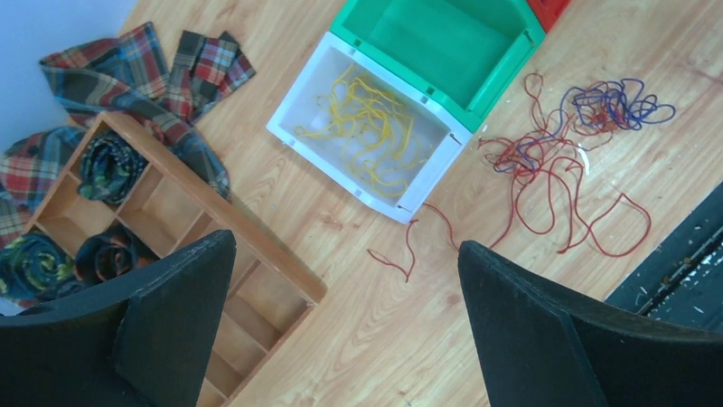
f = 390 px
**Q: how far are the fingertips from the plaid cloth at (112, 165)? Round it. Use a full sentence.**
The straight-line distance between the gripper tips and the plaid cloth at (112, 165) is 16 in.

**am i left of the wooden divider tray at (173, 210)
Answer yes or no.**
no

**Compared with the jaws, is the white bin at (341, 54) on the left or the right? Use a full sentence.**
With respect to the fingers, the white bin is located on the left.

**the depth at the white bin? Round it. Use a full sentence.**
The image puts the white bin at a depth of 16 in.

**How far from the camera would you say the wooden divider tray is? Round it. Use a full sentence.**
The image puts the wooden divider tray at a depth of 20 in.

